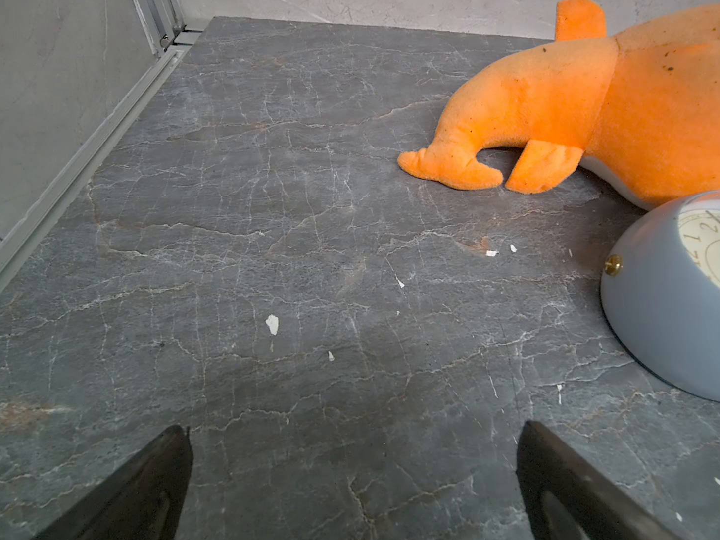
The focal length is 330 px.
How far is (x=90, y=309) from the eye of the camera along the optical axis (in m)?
0.17

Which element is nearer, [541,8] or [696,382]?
[696,382]

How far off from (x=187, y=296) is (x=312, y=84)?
0.665 ft

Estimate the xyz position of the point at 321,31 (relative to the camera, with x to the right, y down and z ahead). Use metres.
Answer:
(-0.040, -0.232, 0.336)

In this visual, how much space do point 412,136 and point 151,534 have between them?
246 mm

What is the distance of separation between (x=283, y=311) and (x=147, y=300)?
0.237 feet

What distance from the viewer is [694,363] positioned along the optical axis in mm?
143

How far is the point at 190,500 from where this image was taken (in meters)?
0.13

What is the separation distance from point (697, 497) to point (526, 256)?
115mm

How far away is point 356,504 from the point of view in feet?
0.43

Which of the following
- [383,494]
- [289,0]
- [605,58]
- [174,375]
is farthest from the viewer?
[289,0]

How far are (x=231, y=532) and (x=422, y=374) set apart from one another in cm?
9.5

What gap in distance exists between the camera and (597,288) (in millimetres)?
185

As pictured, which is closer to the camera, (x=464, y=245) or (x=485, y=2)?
(x=464, y=245)

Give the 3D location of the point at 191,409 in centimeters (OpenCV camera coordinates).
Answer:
(-7.4, 5.7, 14.6)

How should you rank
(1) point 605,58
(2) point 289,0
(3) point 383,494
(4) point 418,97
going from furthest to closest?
(2) point 289,0 > (4) point 418,97 > (1) point 605,58 > (3) point 383,494

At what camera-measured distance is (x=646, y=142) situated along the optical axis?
0.18 m

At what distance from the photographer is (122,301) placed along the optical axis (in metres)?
0.17

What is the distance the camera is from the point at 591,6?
0.22 m

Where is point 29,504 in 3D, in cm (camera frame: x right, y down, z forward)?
(-12.7, 8.4, 12.7)

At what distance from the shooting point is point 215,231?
19.7cm

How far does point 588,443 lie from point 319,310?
0.13 metres

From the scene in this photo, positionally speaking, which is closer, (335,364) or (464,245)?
(335,364)
